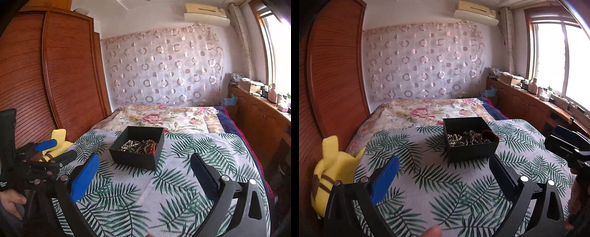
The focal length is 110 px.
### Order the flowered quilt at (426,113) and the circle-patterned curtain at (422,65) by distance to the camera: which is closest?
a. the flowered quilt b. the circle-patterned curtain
a.

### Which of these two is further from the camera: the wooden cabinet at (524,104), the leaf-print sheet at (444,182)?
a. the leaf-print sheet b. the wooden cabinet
b.

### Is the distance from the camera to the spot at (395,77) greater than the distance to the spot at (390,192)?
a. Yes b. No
a.

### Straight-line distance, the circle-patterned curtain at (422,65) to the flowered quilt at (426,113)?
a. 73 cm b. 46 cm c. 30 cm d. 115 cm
d.

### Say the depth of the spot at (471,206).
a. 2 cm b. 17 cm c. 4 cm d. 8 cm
b.

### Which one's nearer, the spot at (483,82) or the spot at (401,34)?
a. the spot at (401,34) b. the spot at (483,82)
a.

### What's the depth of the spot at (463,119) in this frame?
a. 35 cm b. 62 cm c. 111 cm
a.

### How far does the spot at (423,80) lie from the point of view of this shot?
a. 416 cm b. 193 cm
b.

